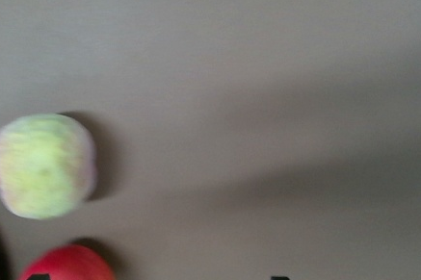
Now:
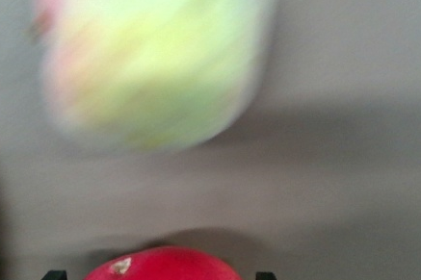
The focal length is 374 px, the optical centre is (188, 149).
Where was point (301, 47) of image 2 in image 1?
[127, 148]
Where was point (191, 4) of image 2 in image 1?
[42, 171]
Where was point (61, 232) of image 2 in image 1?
[33, 246]
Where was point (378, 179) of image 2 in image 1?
[178, 205]
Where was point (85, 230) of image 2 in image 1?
[44, 244]
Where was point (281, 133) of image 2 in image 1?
[127, 188]
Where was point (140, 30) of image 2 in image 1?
[27, 182]
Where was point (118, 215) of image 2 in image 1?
[58, 235]
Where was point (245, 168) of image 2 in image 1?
[113, 207]
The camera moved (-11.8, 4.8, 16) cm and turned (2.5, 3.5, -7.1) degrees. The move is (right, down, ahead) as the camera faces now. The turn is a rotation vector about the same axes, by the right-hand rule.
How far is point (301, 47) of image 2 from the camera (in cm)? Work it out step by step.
Match in image 1: (127, 148)
Lens distortion: small
With the camera's turn undone = (127, 148) rotated by (-2.5, -3.5, 7.1) degrees = (103, 155)
Disparity in x = 103 - 301 = -198 px
Pixels from centre = 103 - 188 = -85 px
Depth = (focal length * move right - pixels from centre * move ahead) / disparity = (374 * (-11.8) - (-85) * 16) / (-198) = (-4413.2 - (-1360)) / (-198) = -3053.2 / (-198) = 15.4 cm
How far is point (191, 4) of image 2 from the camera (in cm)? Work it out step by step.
Match in image 1: (42, 171)
Lens distortion: small
With the camera's turn undone = (42, 171) rotated by (-2.5, -3.5, 7.1) degrees = (12, 168)
Disparity in x = 12 - 191 = -179 px
Pixels from centre = 12 - 188 = -176 px
Depth = (focal length * move right - pixels from centre * move ahead) / disparity = (374 * (-11.8) - (-176) * 16) / (-179) = (-4413.2 - (-2816)) / (-179) = -1597.2 / (-179) = 8.9 cm
